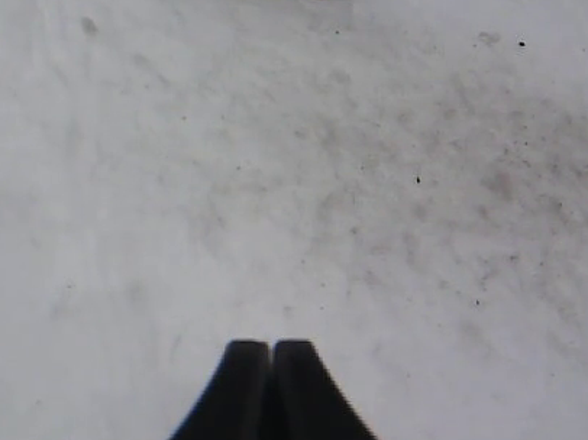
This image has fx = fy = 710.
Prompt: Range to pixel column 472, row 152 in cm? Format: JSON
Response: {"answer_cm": 37.5}

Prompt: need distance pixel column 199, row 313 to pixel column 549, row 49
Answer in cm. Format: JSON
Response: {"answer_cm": 35.8}

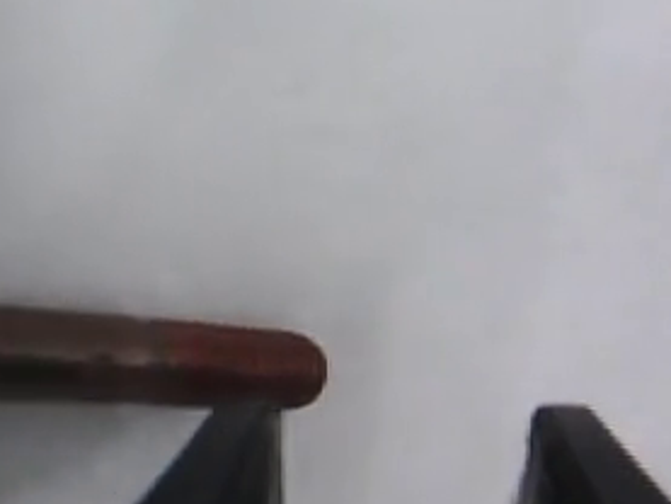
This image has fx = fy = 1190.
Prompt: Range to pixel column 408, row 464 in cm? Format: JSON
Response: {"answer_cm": 18.6}

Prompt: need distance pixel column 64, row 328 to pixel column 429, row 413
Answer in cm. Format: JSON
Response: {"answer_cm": 7.4}

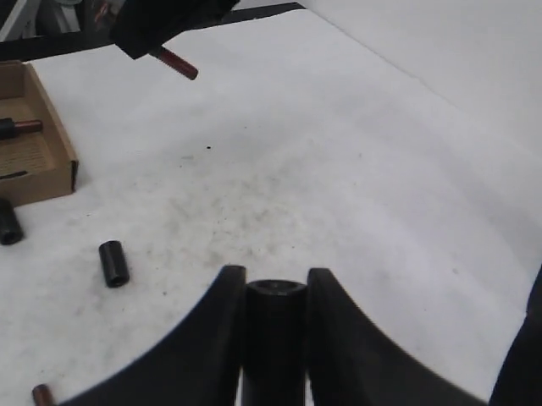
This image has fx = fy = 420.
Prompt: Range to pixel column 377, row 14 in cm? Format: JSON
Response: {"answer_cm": 78.2}

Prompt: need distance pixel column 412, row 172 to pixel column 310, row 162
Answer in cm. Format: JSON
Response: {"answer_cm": 14.8}

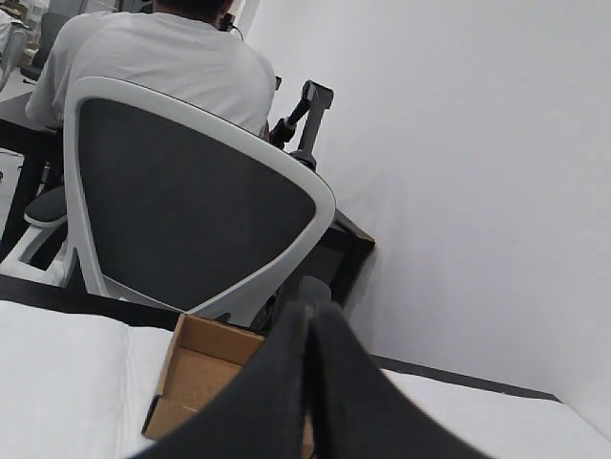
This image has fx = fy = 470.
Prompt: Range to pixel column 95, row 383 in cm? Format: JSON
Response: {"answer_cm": 43.8}

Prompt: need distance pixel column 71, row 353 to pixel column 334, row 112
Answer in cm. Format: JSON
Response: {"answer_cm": 189.6}

